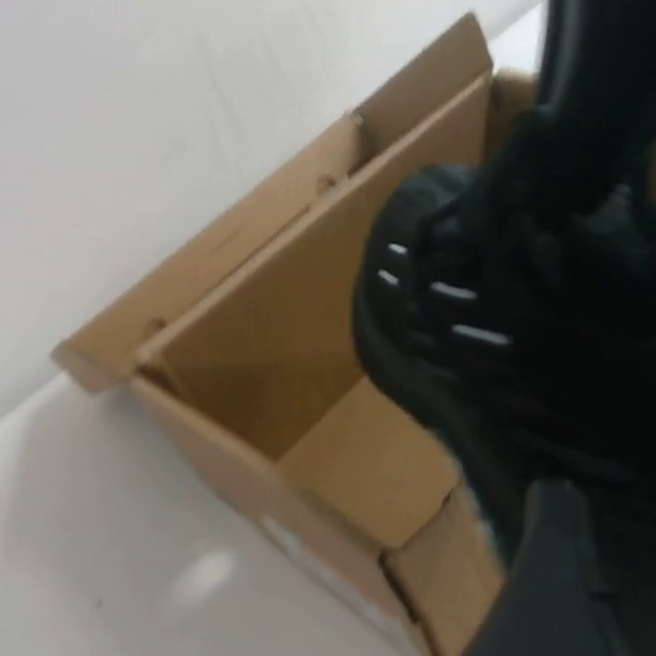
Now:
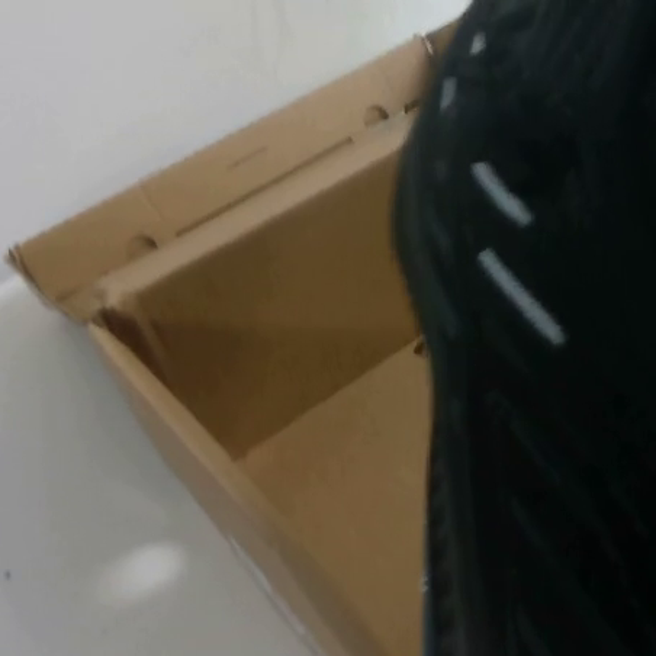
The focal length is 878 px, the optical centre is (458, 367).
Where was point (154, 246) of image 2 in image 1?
[164, 325]
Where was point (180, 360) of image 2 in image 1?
[203, 398]
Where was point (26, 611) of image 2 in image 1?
[120, 621]
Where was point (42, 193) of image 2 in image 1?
[67, 303]
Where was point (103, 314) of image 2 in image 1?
[139, 368]
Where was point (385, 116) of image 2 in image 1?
[333, 183]
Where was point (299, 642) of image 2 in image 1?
[336, 594]
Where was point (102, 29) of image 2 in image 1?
[91, 162]
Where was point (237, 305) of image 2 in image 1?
[238, 347]
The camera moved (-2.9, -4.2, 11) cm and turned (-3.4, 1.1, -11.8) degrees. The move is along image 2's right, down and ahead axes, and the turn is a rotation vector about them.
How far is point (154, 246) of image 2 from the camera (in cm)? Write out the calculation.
Same point in image 1: (164, 325)
Lens distortion: small
With the camera's turn undone = (164, 325) rotated by (3.4, -1.1, 11.8) degrees = (164, 211)
Shift in y = 211 − 246 = -35 px
Pixels from centre = 211 − 367 = -156 px
Depth = (focal length × move down − pixels from centre × move ahead) ÷ shift = (878 × (-4.2) − (-156) × 11) ÷ (-35) = (-3687.6 − (-1716)) ÷ (-35) = -1971.6 ÷ (-35) = 56.3 cm
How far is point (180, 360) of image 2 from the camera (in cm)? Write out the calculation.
Same point in image 1: (203, 398)
Lens distortion: small
With the camera's turn undone = (203, 398) rotated by (3.4, -1.1, 11.8) degrees = (189, 291)
Shift in y = 291 − 360 = -69 px
Pixels from centre = 291 − 367 = -76 px
Depth = (focal length × move down − pixels from centre × move ahead) ÷ shift = (878 × (-4.2) − (-76) × 11) ÷ (-69) = (-3687.6 − (-836)) ÷ (-69) = -2851.6 ÷ (-69) = 41.3 cm
